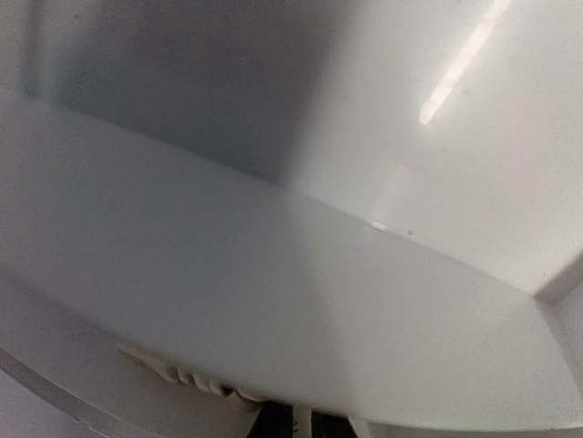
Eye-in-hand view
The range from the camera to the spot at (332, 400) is 6.1 centimeters.
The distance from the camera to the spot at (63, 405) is 11.2 centimeters.
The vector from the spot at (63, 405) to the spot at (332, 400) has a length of 15.5 centimeters.
